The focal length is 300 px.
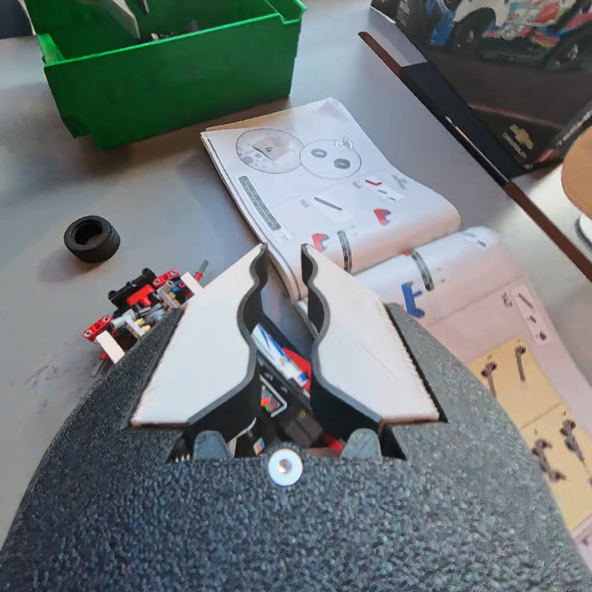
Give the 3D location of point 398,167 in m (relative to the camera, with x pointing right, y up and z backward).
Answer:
(0.127, 0.162, -0.361)

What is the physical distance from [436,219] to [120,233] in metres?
0.326

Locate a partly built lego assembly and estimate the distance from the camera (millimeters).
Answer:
(141, 303), 249 millimeters

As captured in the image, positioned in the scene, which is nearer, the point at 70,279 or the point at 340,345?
the point at 340,345

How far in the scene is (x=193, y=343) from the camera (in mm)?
82

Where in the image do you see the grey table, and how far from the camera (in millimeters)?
(31, 154), 338 millimeters

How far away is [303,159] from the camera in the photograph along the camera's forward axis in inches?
13.31

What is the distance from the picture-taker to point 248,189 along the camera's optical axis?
0.311 metres

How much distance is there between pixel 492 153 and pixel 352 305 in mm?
421

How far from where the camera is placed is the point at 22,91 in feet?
1.257

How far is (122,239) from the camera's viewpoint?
11.78 inches

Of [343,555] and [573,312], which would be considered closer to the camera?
[343,555]

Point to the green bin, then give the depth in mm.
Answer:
(164, 78), 306 mm

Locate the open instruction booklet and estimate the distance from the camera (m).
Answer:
(316, 185), 0.317 m

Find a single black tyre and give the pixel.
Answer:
(91, 238)

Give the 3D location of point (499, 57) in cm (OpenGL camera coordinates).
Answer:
(25.6, 30.4, -36.1)

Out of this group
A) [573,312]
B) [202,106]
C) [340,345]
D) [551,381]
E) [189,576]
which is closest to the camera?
[189,576]

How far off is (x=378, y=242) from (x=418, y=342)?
206mm

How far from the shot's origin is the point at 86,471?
0.055 m

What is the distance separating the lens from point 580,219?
0.342 m

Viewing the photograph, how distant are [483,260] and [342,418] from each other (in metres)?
0.254

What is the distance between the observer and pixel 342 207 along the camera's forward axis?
28.8 cm
